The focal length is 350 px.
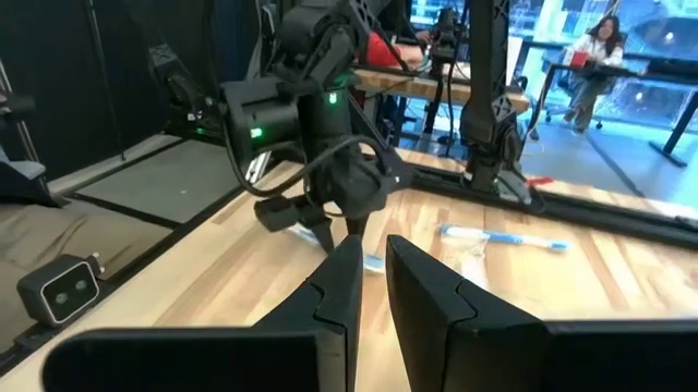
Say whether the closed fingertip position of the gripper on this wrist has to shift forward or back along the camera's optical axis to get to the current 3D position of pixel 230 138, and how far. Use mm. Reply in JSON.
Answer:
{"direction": "forward", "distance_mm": 221}

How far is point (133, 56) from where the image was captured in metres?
2.391

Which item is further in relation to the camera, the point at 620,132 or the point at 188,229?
the point at 620,132

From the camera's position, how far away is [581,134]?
382.6 centimetres

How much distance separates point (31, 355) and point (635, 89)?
15.346ft

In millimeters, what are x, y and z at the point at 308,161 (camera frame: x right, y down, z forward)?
(-42, -33, 379)

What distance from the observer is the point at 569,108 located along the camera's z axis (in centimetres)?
367.5

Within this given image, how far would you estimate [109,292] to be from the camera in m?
0.357

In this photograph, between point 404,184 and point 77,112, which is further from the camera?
point 77,112

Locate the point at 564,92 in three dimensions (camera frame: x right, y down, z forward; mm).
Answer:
(2242, -1040, 3637)

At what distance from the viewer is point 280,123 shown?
337mm

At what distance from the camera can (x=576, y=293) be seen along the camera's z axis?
16.71 inches

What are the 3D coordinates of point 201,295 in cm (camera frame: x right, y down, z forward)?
(-15.2, 10.7, 36.8)

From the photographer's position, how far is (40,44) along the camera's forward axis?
1855mm

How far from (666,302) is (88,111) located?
272.9 centimetres

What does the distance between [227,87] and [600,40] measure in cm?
423.1

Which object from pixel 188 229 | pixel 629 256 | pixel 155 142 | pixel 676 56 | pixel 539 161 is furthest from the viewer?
pixel 676 56

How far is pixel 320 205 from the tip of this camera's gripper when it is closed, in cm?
28.3

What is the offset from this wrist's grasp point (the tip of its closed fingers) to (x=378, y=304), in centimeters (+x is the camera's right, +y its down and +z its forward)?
(2.3, 10.2, 27.2)

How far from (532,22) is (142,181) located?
394.9cm

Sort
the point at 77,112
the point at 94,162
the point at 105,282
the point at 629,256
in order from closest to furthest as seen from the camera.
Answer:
the point at 105,282
the point at 629,256
the point at 77,112
the point at 94,162

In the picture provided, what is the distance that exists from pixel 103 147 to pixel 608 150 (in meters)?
4.301

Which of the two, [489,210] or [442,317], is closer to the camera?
[442,317]

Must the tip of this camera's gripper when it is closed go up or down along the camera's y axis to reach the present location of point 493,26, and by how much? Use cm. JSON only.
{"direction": "up", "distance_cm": 22.9}

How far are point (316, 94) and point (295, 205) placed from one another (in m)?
0.121

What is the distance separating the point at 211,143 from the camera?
0.724 meters

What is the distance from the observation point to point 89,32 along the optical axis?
2.077 metres
